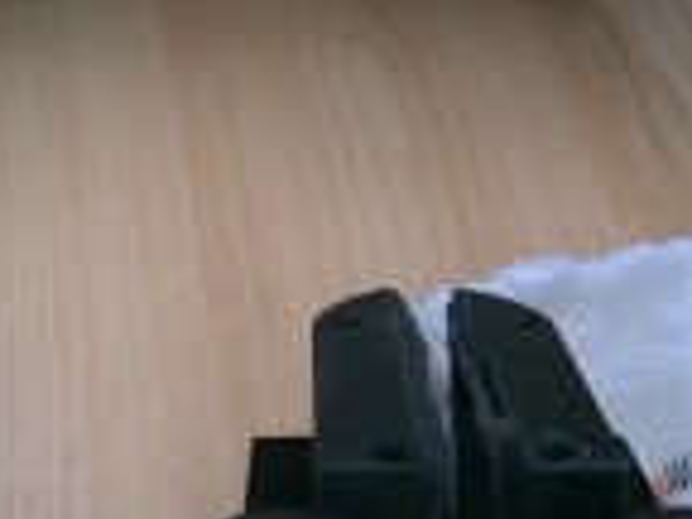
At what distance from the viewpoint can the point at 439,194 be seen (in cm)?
22.7

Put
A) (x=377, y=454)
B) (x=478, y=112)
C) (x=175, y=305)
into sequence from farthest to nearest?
(x=478, y=112), (x=175, y=305), (x=377, y=454)

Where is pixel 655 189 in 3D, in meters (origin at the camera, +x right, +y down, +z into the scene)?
(0.070, -0.016, 0.236)

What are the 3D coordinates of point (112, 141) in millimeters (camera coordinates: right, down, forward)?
(-50, -25, 225)

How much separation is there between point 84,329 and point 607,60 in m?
0.147

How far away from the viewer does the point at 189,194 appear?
0.717 ft

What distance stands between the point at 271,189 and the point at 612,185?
0.077m

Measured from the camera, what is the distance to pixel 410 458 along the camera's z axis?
0.257ft

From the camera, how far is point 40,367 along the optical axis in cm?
18.9

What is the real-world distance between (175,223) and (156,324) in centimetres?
2.5

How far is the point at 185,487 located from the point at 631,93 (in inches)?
5.80

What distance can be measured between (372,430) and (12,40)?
188mm

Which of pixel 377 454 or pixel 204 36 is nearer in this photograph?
pixel 377 454

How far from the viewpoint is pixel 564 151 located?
241 mm

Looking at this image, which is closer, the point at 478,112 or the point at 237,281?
the point at 237,281

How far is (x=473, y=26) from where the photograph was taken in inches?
10.40

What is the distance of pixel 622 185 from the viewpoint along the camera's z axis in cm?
23.6

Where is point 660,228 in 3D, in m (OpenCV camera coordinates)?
(0.069, -0.007, 0.229)

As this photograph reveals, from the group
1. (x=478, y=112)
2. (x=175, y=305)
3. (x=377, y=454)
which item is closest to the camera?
(x=377, y=454)

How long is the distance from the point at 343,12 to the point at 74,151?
0.079 metres

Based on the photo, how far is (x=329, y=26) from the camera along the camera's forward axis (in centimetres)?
25.7

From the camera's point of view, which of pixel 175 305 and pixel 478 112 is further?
pixel 478 112

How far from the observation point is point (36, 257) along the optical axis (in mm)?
204
